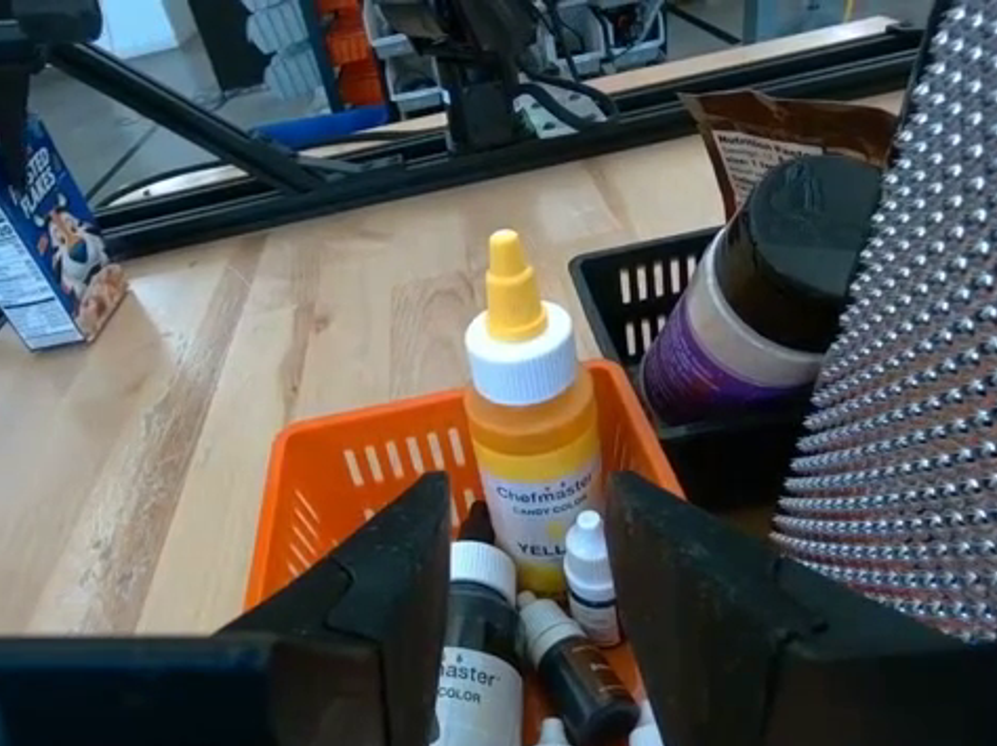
The distance from the fingertips to the brown packet seen at <762, 129> is 15.8cm.
To bring the fingertips to the blue cereal carton seen at <24, 232>, the gripper must move 25.0cm to the left, 0.4cm up and 28.1cm forward.
The distance separating the orange plastic basket seen at <352, 459> from the fingertips is 12.6cm.
To be level with the purple label seen at <693, 387>, the gripper must still advance 9.2cm.
Along the gripper's pointing direction, the yellow squeeze bottle seen at <528, 396> lies ahead of the fingertips by 5.9cm.
